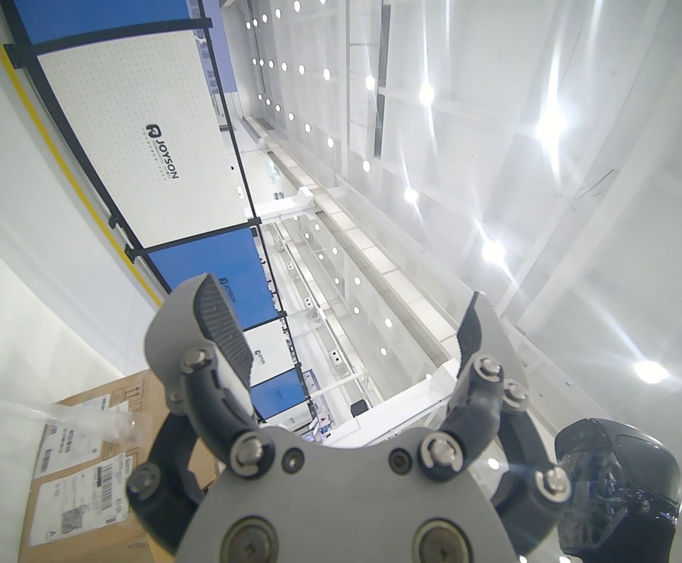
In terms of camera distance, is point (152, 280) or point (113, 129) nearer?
point (113, 129)

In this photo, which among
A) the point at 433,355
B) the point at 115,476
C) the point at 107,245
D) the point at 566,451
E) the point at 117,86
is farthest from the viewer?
the point at 433,355

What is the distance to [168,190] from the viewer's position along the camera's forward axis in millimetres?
2032

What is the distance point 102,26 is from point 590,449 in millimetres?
2747

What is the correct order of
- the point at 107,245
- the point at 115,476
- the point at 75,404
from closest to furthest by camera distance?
the point at 115,476
the point at 75,404
the point at 107,245

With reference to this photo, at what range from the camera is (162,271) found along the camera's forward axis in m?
2.437

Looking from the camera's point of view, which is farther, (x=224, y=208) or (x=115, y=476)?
(x=224, y=208)

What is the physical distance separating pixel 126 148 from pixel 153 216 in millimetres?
544

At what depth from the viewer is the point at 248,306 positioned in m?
3.210

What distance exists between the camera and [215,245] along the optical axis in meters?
2.519

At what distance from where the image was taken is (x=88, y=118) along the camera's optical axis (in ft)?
5.039

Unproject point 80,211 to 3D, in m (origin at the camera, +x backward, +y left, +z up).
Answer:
(-1.638, 1.852, 0.479)

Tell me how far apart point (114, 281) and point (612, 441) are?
2.634 metres

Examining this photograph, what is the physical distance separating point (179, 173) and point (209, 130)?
0.423 meters

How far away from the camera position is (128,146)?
1.734 meters

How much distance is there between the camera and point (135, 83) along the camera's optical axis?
154.6 centimetres

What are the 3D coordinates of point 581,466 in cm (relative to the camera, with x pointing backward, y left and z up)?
(-37.8, -38.3, -30.6)

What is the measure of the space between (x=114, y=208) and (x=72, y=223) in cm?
46.1

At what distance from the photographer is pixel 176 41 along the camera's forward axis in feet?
4.945

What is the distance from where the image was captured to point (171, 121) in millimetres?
1767

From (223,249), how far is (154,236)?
594mm

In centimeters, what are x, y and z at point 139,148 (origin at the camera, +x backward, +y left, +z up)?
(-177.5, 153.2, 97.6)

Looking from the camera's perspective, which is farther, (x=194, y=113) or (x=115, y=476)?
(x=194, y=113)
